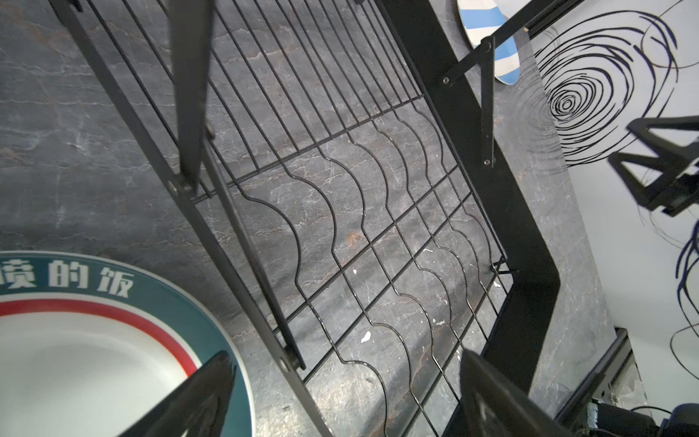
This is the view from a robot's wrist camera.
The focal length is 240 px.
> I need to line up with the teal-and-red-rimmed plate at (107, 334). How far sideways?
Left 12.7 cm
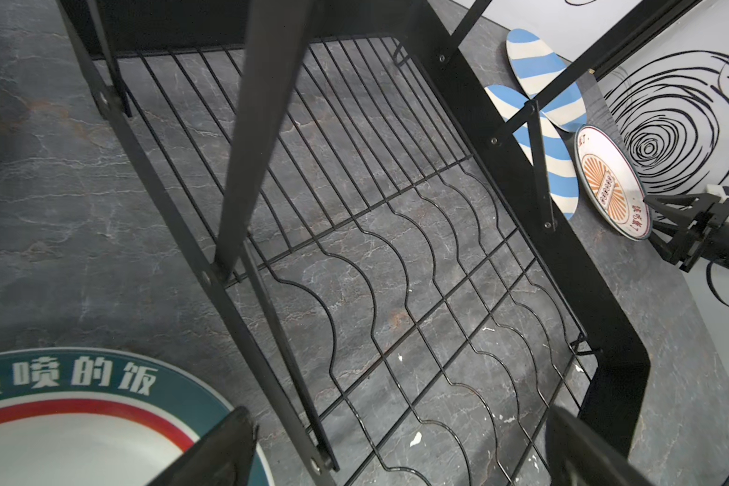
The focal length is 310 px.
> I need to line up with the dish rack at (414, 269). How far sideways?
Right 1.1 cm
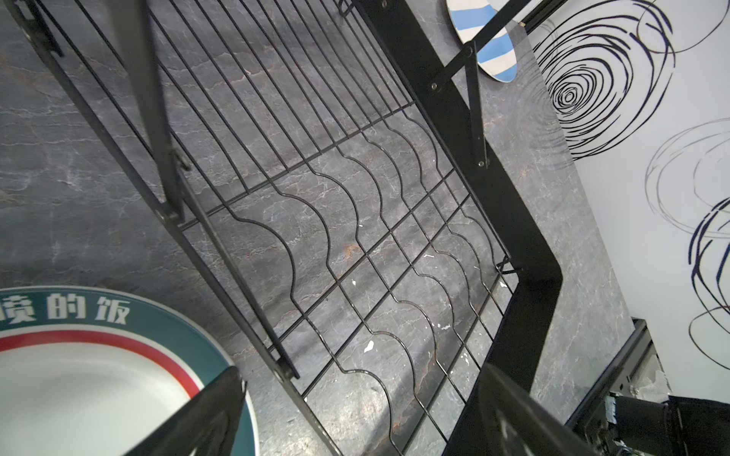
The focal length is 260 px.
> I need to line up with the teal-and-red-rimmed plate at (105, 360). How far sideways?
Left 14.1 cm
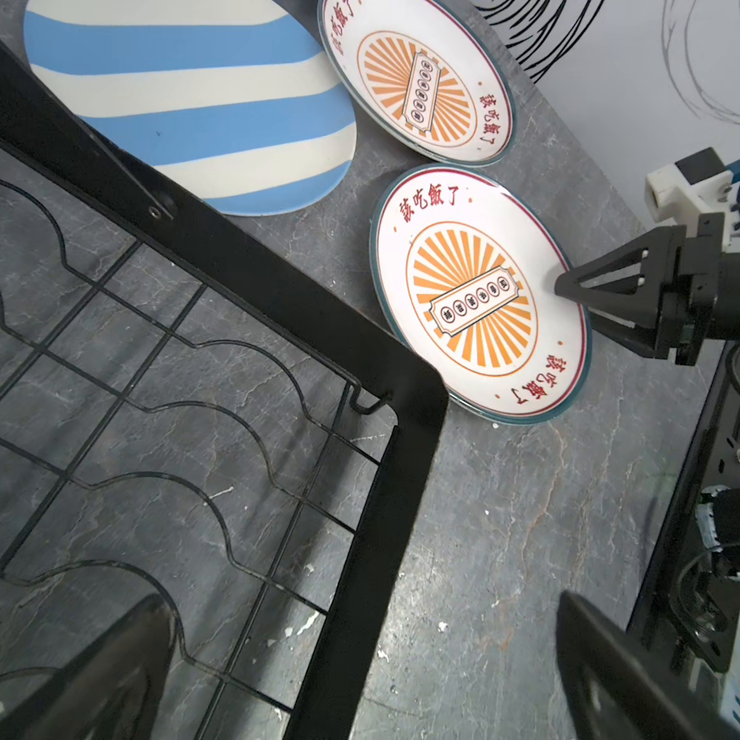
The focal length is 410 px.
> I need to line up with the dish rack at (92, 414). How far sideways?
Left 12.5 cm
